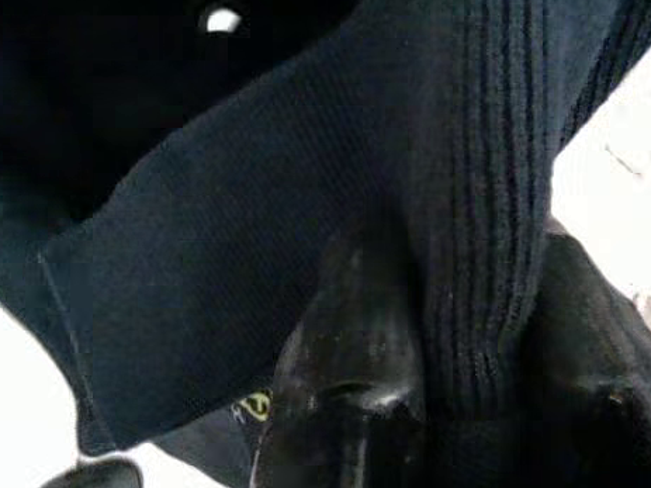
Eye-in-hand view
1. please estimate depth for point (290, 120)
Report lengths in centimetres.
10.2 cm
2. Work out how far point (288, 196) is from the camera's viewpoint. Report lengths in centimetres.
10.3 cm
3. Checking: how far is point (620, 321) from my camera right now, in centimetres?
6.2 cm
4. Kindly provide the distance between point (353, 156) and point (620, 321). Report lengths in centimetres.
5.1 cm
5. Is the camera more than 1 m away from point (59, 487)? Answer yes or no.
no
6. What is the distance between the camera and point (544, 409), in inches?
2.3 in
